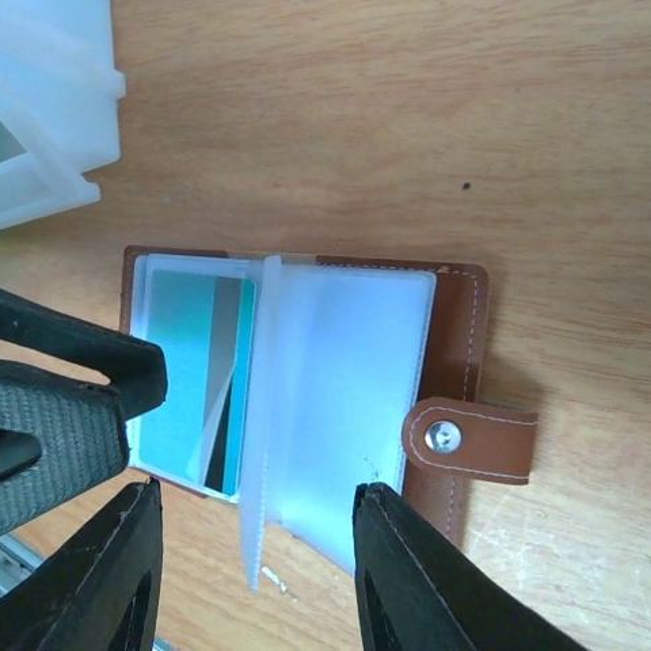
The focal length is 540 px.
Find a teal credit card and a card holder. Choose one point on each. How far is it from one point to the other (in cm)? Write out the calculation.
Teal credit card: pixel (201, 315), depth ≈ 21.4 cm
Card holder: pixel (494, 441), depth ≈ 14.6 cm
Offset in the image plane ≈ 9.4 cm
Depth offset = 21.4 − 14.6 = 6.8 cm
Straight-line distance = √(offset in the image plane² + depth offset²) = √(9.4² + 6.8²) = 11.6 cm
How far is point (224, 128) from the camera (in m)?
0.22
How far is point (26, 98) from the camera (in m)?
0.20
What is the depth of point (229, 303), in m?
0.21
